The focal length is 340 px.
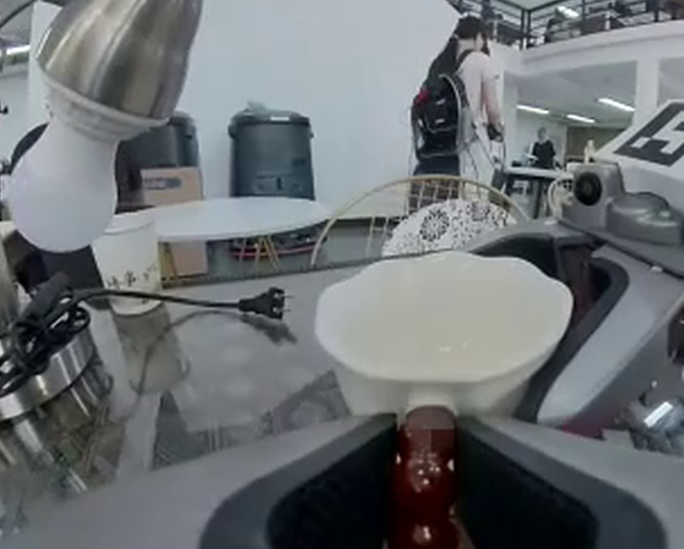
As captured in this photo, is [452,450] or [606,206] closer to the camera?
[452,450]

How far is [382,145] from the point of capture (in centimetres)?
306.3

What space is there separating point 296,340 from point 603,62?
16.905 feet

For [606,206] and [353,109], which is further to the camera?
[353,109]

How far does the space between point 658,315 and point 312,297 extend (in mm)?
316

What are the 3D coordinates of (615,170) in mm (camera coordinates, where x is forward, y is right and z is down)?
(133, 137, -53)

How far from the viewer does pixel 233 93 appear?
2.570 metres

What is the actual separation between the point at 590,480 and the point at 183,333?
1.028ft

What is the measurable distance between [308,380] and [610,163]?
0.781 ft

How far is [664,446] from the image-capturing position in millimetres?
138

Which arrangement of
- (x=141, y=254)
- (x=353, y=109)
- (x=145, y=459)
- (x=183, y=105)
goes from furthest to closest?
(x=353, y=109)
(x=183, y=105)
(x=141, y=254)
(x=145, y=459)

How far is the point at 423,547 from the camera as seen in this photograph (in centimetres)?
9.5

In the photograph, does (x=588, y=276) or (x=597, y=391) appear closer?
(x=597, y=391)

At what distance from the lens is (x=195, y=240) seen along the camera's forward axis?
1.882 feet

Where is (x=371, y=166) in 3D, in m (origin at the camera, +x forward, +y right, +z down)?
(3.073, 0.252, -1.009)

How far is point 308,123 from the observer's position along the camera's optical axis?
242.3cm

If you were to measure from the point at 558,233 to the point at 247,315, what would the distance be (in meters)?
0.279

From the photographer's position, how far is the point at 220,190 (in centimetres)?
271.9

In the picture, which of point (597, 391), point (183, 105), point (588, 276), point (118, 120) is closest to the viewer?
point (597, 391)

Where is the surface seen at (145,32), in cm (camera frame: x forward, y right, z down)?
(9.9, -7.3, -8.1)

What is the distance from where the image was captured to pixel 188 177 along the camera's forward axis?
82.84 inches

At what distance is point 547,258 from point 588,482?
13.9 cm

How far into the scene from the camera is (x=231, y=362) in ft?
0.875
